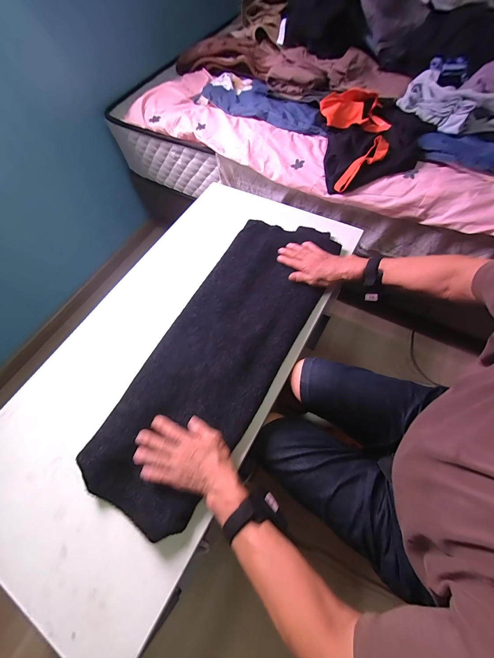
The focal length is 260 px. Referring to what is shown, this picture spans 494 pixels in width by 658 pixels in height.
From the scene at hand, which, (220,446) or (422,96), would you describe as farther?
(422,96)

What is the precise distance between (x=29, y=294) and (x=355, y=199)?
1391 mm

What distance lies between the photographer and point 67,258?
1.220 meters

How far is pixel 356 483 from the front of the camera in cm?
46.8

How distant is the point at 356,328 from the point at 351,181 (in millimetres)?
550

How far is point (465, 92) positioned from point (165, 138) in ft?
2.711

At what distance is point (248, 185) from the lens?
0.810 metres

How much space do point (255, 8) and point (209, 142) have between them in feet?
1.804

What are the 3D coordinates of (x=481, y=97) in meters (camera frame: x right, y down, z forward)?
(0.572, -0.563, 0.623)

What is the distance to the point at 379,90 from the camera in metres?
0.797

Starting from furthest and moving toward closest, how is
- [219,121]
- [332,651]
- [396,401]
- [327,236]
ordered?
[219,121] → [327,236] → [396,401] → [332,651]

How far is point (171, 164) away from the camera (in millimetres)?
906

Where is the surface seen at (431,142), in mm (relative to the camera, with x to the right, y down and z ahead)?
(445, -450, 619)

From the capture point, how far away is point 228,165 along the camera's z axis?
0.779 m

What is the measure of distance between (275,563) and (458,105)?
1.010 meters

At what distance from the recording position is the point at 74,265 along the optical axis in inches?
49.09

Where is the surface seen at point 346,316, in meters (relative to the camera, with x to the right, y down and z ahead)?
(0.392, -0.050, 1.018)

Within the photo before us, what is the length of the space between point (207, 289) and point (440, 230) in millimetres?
567

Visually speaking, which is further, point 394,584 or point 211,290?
point 211,290

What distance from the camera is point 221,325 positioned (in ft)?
1.867

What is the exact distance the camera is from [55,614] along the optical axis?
40.8 centimetres

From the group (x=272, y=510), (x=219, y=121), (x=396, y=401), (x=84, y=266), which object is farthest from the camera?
(x=84, y=266)
